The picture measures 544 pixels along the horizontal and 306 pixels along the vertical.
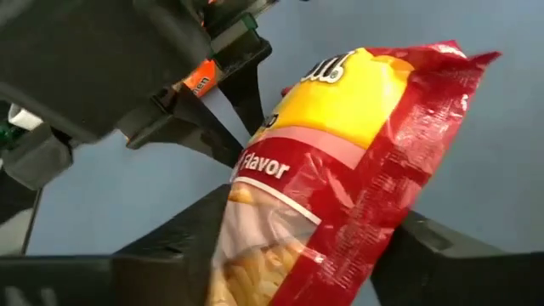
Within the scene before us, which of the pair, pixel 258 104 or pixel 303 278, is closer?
pixel 303 278

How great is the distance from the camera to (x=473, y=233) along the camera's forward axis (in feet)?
0.359

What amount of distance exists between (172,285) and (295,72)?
0.540 feet

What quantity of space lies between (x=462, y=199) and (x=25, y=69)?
0.493 feet

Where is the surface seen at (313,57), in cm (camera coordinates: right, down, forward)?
(2.8, -6.4, 18.9)

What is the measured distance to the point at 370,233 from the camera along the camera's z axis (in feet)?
0.234

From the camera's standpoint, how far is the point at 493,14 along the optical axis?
13.5 cm

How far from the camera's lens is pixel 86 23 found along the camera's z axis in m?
0.060

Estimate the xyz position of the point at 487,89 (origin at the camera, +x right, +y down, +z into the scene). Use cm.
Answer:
(9.8, -2.8, 12.5)

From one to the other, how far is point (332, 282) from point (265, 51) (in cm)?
9.8

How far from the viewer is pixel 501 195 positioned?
109 mm

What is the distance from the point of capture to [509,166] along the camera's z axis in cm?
11.1

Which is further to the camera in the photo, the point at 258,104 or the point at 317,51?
the point at 317,51

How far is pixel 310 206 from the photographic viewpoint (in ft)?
0.230

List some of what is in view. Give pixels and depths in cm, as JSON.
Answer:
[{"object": "red packet", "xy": [340, 179], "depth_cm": 7.1}]

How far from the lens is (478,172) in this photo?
0.116m

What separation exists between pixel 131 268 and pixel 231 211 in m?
0.041

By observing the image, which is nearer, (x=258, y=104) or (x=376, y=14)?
(x=258, y=104)
